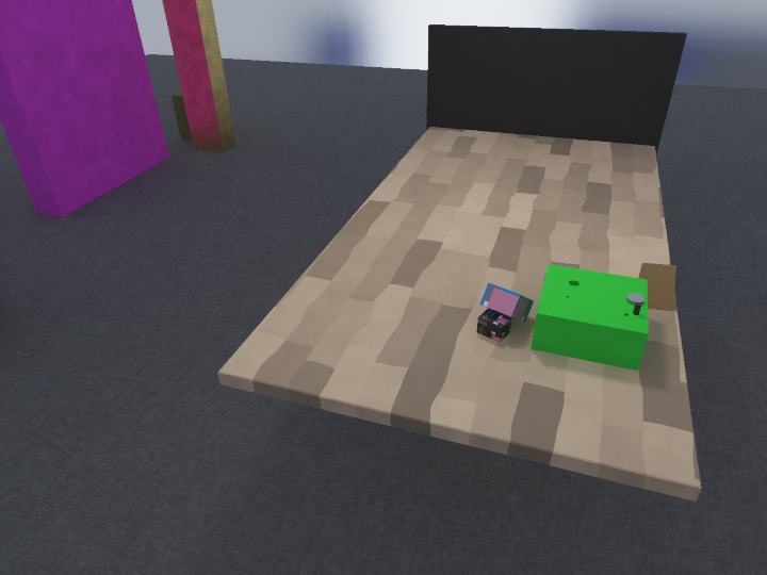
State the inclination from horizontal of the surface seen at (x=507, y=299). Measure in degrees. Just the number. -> 52
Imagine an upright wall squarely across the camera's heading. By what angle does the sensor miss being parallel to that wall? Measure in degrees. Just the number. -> 34
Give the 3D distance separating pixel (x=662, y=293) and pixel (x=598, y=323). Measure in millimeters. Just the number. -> 238
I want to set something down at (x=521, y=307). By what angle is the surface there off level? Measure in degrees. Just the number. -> 89
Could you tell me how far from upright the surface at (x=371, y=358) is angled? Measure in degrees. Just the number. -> 90
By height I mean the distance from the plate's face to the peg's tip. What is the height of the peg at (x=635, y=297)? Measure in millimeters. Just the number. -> 7
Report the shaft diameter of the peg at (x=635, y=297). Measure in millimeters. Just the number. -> 27
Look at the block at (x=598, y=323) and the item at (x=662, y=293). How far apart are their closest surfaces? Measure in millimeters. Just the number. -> 21
